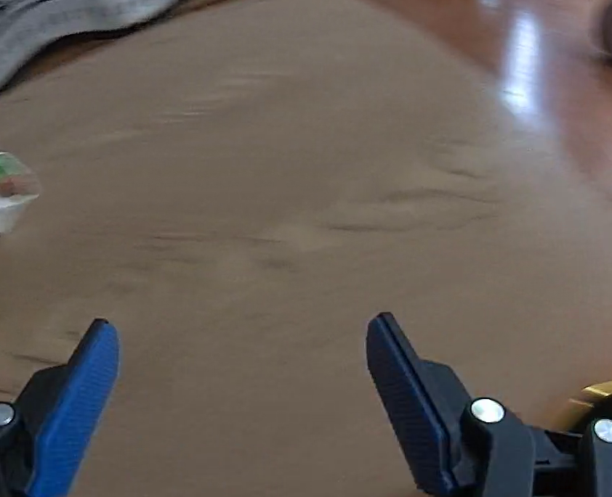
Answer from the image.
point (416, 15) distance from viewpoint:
127.0 centimeters
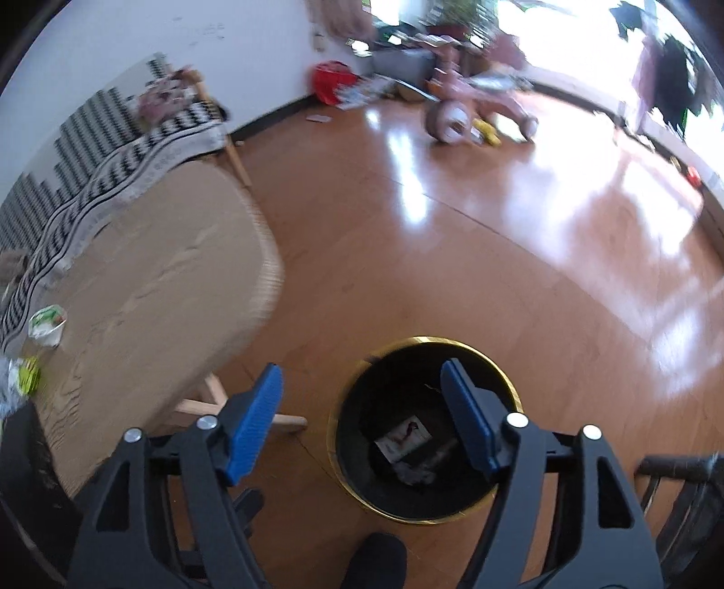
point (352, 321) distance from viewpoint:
69.5 centimeters
